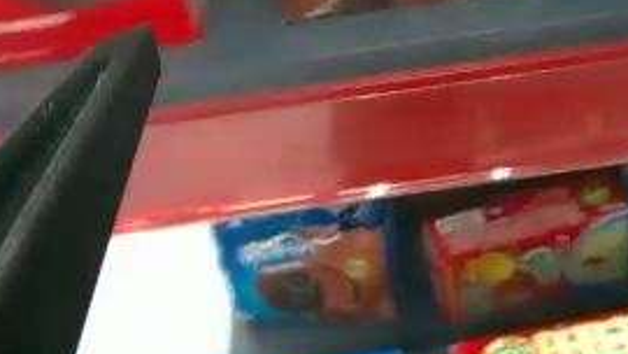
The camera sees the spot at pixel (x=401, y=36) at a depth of 9.5 inches.
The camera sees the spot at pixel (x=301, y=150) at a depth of 9.8 inches.
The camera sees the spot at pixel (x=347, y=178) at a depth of 9.9 inches.
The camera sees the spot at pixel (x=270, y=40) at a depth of 10.0 inches.
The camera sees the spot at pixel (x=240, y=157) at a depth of 9.9 inches.
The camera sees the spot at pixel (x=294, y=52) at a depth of 9.7 inches.
